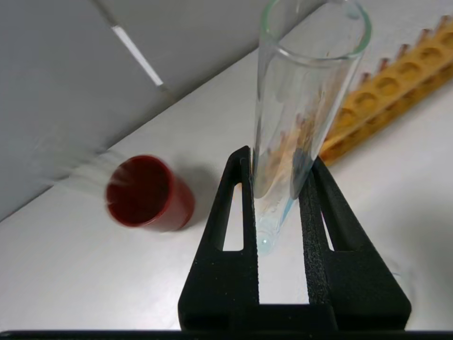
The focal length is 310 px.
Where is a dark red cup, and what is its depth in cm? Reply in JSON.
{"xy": [150, 199], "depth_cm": 40.0}
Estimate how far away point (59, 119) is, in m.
0.383
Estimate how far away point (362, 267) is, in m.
0.076
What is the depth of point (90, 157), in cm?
46.5
